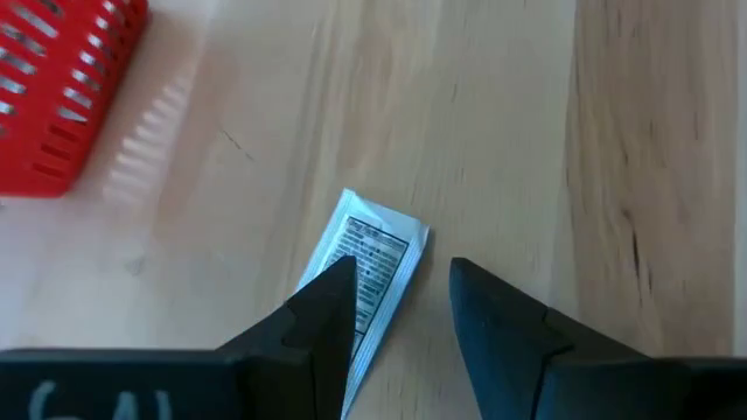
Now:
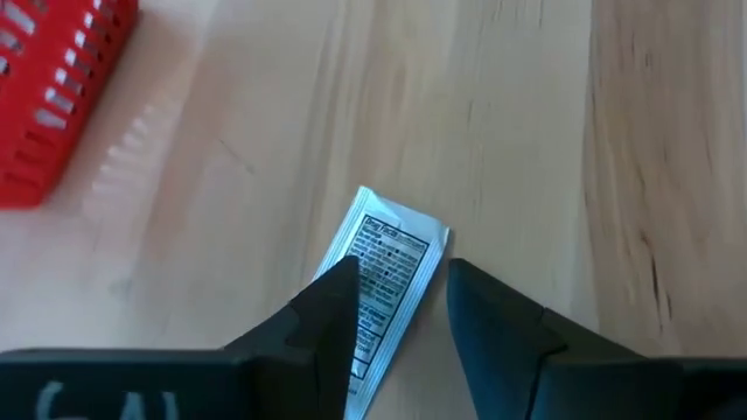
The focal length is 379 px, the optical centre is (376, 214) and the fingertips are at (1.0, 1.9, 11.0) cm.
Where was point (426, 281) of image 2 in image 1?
[406, 280]
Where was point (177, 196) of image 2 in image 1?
[183, 186]
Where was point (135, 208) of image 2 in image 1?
[146, 195]
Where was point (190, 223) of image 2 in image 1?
[194, 212]
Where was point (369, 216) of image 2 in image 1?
[352, 218]
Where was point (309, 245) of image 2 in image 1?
[299, 237]
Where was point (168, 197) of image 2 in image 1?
[174, 187]
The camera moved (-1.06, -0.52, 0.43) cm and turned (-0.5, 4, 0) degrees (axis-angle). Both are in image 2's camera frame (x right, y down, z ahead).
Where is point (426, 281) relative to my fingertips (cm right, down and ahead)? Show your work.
Same point in image 1: (406, 280)
Lens distortion: small
Without the rotation = (406, 280) rotated by (0.5, -4, 0) degrees = (379, 276)
Parallax in x = 379 - 426 = -47 px
Pixels from centre = 379 - 376 = 3 px
Depth = (focal length * move right - pixels from centre * move ahead) / parallax = (379 * (-1.06) - 3 * 0.43) / (-47) = (-401.74 - 1.29) / (-47) = -403.03 / (-47) = 8.6 cm
Right of the camera = (x - centre x) * depth / focal length = (426 - 376) * 8.6 / 379 = 1.1 cm
Down from the camera = (y - centre y) * depth / focal length = (281 - 214) * 8.6 / 379 = 1.5 cm
From the fingertips = (right, down, depth) - fingertips = (1.1, 1.5, 8.6) - (1.0, 1.9, 11.0) = (0.1, -0.4, -2.4) cm
Between the fingers? maybe
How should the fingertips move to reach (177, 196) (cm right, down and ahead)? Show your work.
Same point in image 1: (183, 186)
Lens distortion: small
Without the rotation = (183, 186) rotated by (0.5, -4, 0) degrees = (148, 181)
Parallax in x = 148 - 177 = -29 px
Pixels from centre = 148 - 376 = -228 px
Depth = (focal length * move right - pixels from centre * move ahead) / parallax = (379 * (-1.06) - (-228) * 0.43) / (-29) = (-401.74 - (-98.04)) / (-29) = -303.7 / (-29) = 10.5 cm
Right of the camera = (x - centre x) * depth / focal length = (177 - 376) * 10.5 / 379 = -5.5 cm
Down from the camera = (y - centre y) * depth / focal length = (196 - 214) * 10.5 / 379 = -0.5 cm
From the fingertips = (right, down, depth) - fingertips = (-5.5, -0.5, 10.5) - (1.0, 1.9, 11.0) = (-6.5, -2.4, -0.5) cm
Between the fingers? no
